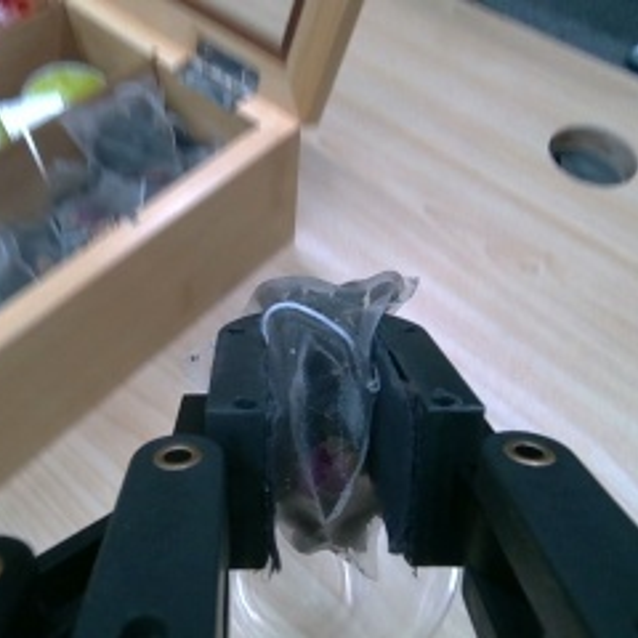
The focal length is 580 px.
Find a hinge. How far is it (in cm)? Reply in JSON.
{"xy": [219, 75], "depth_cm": 25.2}
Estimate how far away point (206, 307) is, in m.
0.272
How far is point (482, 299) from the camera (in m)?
0.281
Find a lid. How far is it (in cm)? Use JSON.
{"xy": [283, 35], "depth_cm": 23.7}
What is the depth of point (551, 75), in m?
0.370
